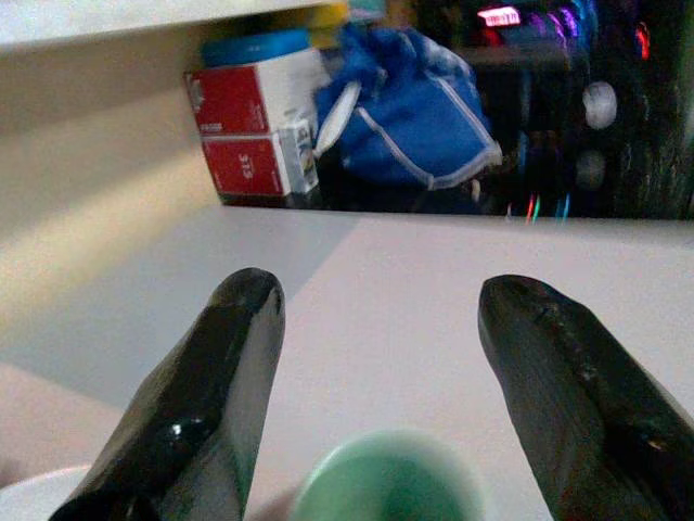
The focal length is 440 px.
### I need to know if pixel (187, 154) is closer than 1.3 metres to the camera. Answer yes or no.
Yes.

### Does pixel (408, 152) sit beyond the 1 metre mark from the camera? Answer yes or no.
No.

### Estimate the real-world distance between pixel (365, 481) and pixel (388, 37).
About 0.624 metres.

### Distance of pixel (187, 154) relative to pixel (470, 50)?
About 0.593 metres.

### Pixel (343, 495) is how far from the camera?
About 0.217 metres.

### Between pixel (470, 50) and pixel (365, 481), which is at greater depth?
Pixel (470, 50).

